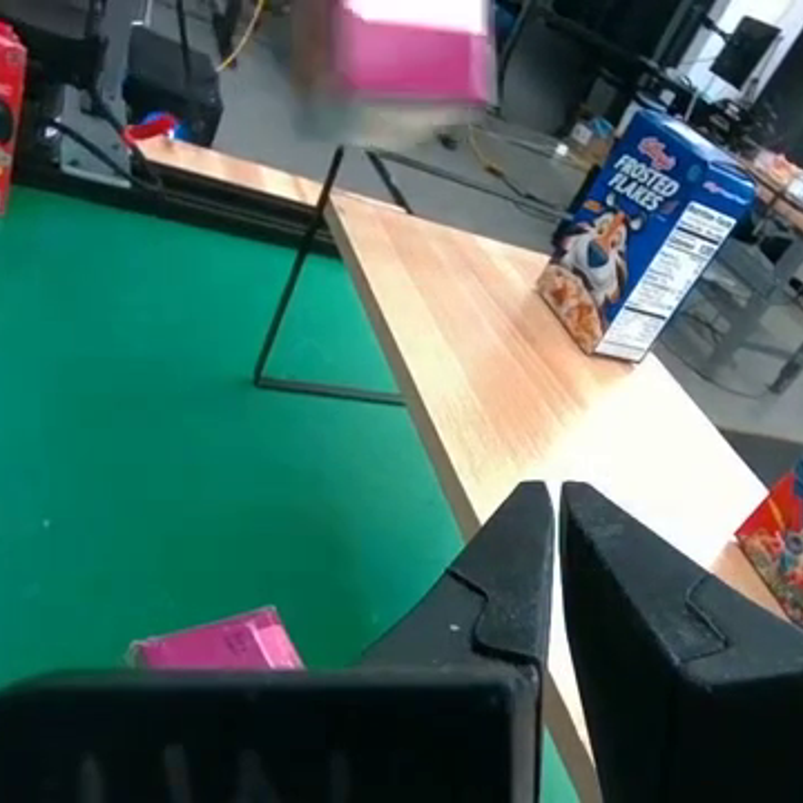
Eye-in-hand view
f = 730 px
Length of the blue cereal box at (x=670, y=197) (longest side)?
about 12.3 centimeters
Give your best guess for how wide the blue cereal box at (x=670, y=197) is.
about 8.0 centimeters
Compute the norm of the vector from the blue cereal box at (x=670, y=197) to the pink box at (x=244, y=643).
about 29.0 centimeters
Tell me the distance from the camera to the blue cereal box at (x=670, y=197).
about 37.2 centimeters
